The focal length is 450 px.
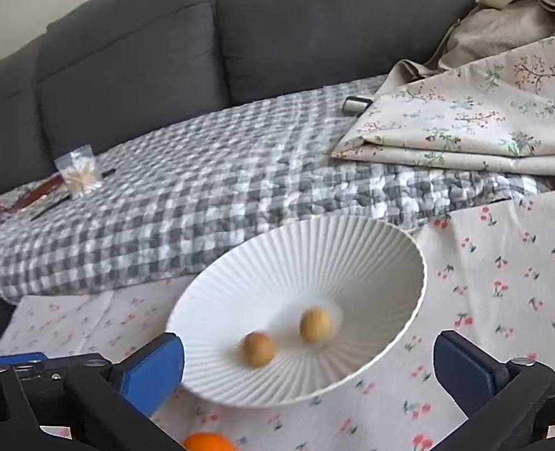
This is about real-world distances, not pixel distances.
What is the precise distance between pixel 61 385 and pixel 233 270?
34.2 centimetres

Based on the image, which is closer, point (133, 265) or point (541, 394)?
point (541, 394)

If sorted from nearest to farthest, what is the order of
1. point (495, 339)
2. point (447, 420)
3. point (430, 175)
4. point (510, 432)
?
point (510, 432)
point (447, 420)
point (495, 339)
point (430, 175)

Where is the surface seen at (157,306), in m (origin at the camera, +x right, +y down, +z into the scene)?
(-0.133, 0.088, 0.476)

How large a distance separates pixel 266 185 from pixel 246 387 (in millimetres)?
268

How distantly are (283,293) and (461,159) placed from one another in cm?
22.0

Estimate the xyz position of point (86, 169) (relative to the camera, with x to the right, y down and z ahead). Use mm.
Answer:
(-341, -99, 742)

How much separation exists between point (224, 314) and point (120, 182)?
39.9 cm

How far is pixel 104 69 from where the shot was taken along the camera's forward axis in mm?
1047

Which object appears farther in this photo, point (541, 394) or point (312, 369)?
point (312, 369)

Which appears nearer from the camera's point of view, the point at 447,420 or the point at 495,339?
the point at 447,420

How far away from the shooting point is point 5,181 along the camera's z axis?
46.93 inches

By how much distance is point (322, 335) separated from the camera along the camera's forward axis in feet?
1.127

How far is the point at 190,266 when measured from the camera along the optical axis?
49.4 centimetres

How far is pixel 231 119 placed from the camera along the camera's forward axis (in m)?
0.857

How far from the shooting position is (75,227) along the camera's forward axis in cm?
59.7

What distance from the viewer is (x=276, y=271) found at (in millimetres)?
419

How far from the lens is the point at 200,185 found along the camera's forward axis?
1.821 feet

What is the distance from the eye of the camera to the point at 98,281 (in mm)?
544

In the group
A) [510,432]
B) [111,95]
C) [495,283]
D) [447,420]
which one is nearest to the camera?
[510,432]

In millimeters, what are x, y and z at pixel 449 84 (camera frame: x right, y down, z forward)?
(229, -192, 552)

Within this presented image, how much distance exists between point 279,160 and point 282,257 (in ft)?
0.569

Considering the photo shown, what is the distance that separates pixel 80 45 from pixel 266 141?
0.784 m
